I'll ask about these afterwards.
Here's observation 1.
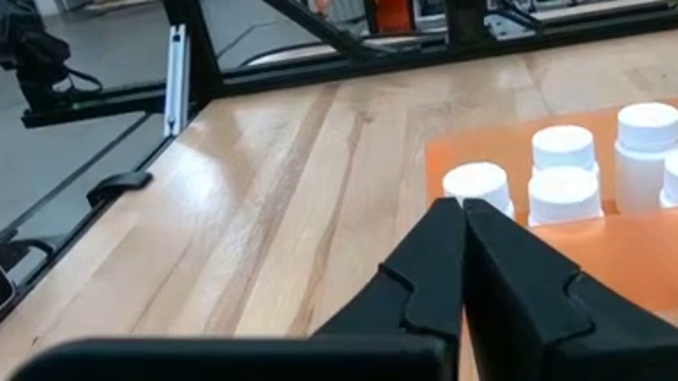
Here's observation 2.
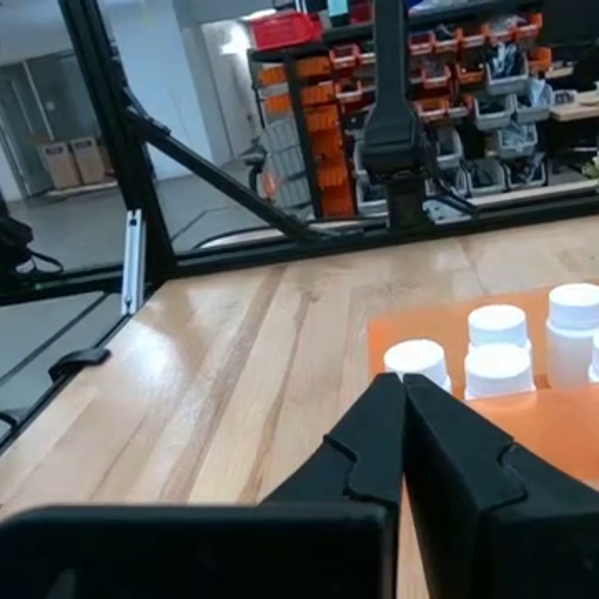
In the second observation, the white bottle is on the right.
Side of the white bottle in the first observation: right.
